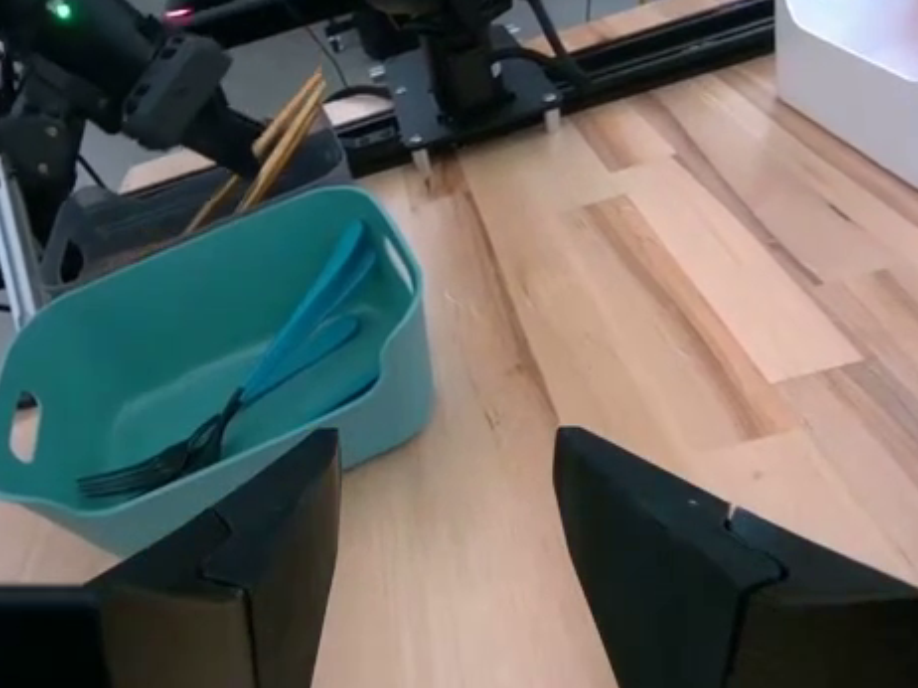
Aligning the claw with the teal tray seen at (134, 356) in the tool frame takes 16.4 centimetres left and 8.5 centimetres down.
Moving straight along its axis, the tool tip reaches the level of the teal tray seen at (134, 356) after 25.1 centimetres.
